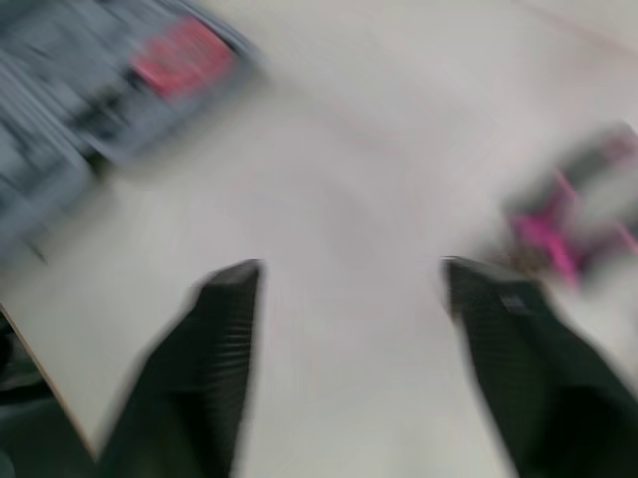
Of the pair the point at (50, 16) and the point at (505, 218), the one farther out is the point at (50, 16).
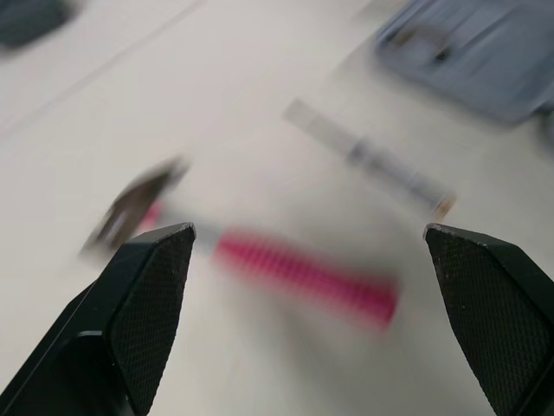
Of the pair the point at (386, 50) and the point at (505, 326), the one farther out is the point at (386, 50).
